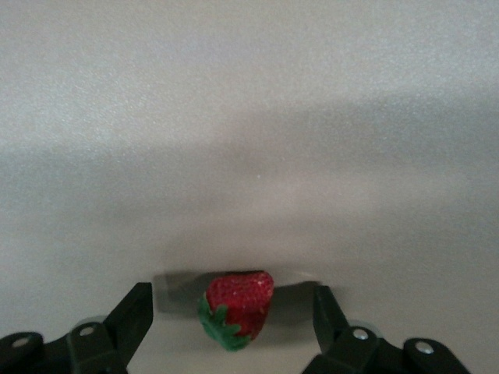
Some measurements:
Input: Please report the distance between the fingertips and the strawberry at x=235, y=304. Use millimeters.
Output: 37 mm away.
